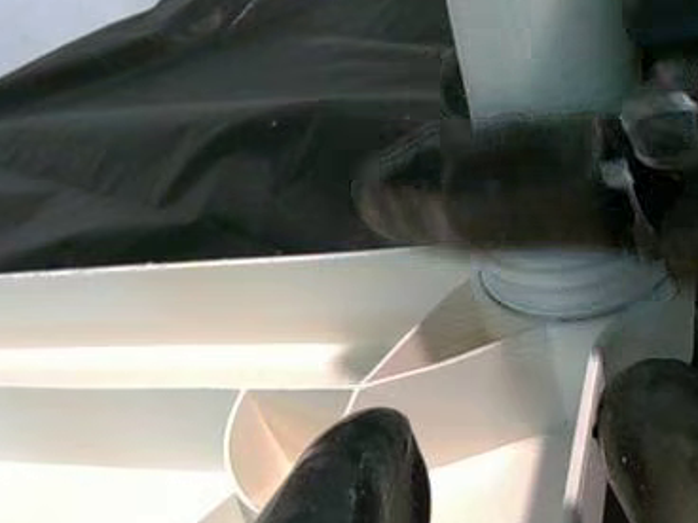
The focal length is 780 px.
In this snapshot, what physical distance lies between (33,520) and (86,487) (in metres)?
0.015

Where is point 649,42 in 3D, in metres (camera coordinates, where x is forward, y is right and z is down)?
(0.125, 0.049, -0.036)

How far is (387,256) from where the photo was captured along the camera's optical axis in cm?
20.1

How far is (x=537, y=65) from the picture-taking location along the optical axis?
0.140 m

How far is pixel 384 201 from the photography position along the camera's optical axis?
168mm

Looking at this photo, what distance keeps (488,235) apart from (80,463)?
13.9cm

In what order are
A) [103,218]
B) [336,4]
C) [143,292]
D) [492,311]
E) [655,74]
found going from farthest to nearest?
[336,4] → [103,218] → [143,292] → [492,311] → [655,74]

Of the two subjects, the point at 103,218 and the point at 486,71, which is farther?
the point at 103,218

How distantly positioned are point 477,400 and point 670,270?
49 millimetres

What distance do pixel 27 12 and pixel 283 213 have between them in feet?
1.281

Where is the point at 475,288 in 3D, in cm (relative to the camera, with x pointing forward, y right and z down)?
(18.5, 3.1, 0.7)

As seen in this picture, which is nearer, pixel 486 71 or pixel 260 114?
pixel 486 71

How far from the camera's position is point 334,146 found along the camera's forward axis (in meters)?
0.311

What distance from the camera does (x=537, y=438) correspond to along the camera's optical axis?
16.5cm

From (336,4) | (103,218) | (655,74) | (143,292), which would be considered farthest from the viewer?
(336,4)

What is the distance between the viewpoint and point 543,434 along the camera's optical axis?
0.164 meters

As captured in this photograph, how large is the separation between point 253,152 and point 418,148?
178 mm

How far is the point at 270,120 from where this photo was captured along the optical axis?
341 millimetres

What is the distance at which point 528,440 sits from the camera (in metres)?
0.165

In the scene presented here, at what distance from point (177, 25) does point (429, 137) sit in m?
0.381

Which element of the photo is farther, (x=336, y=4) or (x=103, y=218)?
(x=336, y=4)

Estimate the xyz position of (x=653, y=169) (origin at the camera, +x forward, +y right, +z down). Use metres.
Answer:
(0.125, 0.051, -0.015)

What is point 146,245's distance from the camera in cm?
31.2
